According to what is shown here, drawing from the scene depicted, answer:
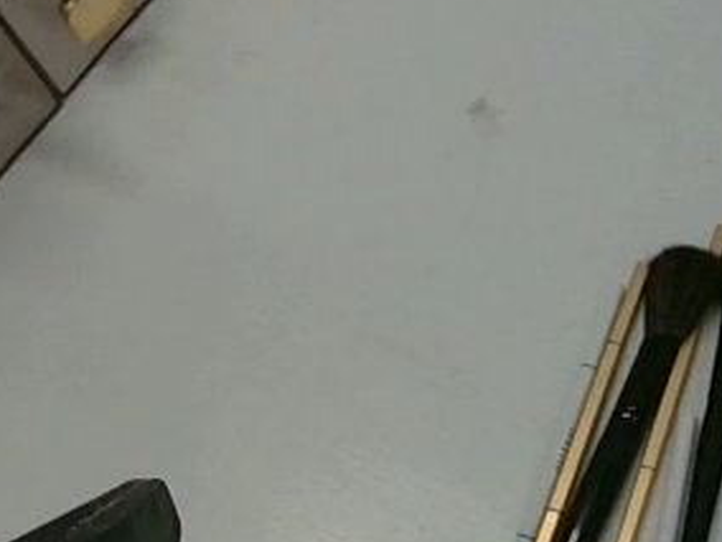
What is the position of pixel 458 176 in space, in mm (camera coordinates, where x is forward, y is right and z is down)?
(454, 45, -42)

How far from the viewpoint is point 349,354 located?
16.50 inches

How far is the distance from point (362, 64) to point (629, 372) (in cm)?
21.2

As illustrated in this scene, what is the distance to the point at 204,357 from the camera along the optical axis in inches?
17.15

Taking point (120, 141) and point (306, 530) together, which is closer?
point (306, 530)

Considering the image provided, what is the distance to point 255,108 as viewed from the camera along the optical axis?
505 mm

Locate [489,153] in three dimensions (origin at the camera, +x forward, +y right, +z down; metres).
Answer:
(0.457, 0.059, -0.052)

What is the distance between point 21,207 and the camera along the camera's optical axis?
50.7 centimetres

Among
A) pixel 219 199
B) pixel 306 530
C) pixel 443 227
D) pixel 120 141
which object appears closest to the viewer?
pixel 306 530

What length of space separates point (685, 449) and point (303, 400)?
0.504ft

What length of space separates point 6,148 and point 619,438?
0.333m

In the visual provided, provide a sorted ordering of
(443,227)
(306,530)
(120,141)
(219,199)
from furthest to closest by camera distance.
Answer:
1. (120,141)
2. (219,199)
3. (443,227)
4. (306,530)

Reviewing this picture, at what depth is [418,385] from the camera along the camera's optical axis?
0.404 m

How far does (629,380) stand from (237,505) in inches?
6.33

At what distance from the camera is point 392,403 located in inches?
15.85

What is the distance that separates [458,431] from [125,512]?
0.267 meters

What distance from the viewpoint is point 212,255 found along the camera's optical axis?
46.4 centimetres

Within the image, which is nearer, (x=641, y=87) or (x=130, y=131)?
(x=641, y=87)

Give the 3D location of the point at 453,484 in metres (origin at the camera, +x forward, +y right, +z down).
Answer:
(0.378, 0.036, 0.082)

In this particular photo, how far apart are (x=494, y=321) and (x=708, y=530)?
12.1cm

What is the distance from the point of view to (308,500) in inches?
15.31

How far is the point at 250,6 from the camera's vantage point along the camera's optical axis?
54.4 cm

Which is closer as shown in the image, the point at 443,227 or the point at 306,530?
the point at 306,530
